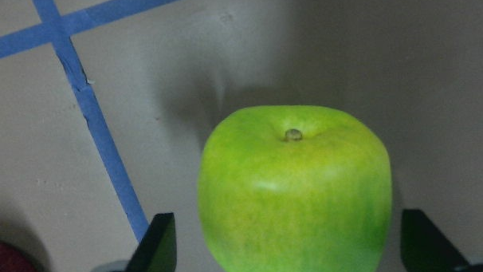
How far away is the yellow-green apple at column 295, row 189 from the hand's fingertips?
Approx. 1.7 inches
